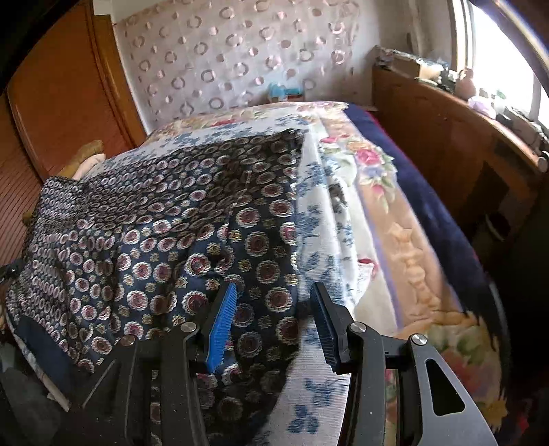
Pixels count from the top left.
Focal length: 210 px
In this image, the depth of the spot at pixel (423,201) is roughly 58.0 centimeters.
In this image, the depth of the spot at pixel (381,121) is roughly 158.4 centimeters.
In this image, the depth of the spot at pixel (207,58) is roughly 141.3 centimeters.
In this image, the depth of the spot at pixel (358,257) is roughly 48.7 centimeters.
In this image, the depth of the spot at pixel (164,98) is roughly 168.0 centimeters.
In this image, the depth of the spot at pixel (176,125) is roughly 126.9 centimeters.
